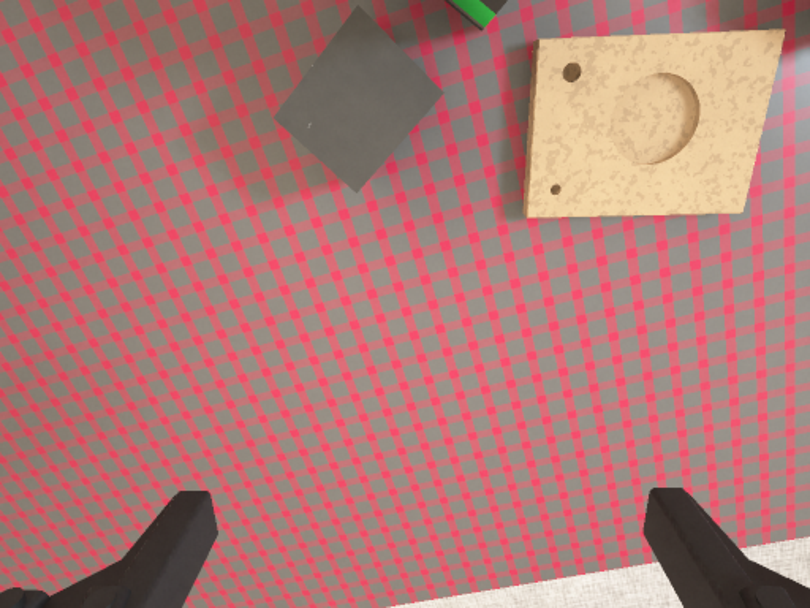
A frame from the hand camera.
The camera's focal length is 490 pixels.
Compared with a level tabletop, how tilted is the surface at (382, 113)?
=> about 0°
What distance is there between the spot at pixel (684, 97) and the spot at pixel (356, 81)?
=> about 14.2 cm
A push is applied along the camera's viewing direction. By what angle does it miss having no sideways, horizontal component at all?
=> about 23°
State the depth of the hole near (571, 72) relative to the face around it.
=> about 0.6 cm
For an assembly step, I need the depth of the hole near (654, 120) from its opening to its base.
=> about 0.4 cm
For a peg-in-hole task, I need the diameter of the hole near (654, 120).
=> about 3.7 cm
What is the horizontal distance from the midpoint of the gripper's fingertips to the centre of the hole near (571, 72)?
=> about 10.8 cm
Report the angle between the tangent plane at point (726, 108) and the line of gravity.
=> about 90°
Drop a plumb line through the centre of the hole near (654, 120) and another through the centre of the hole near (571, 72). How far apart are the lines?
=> about 4.3 cm
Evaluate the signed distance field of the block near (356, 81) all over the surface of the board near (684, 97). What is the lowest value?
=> about 4.0 cm
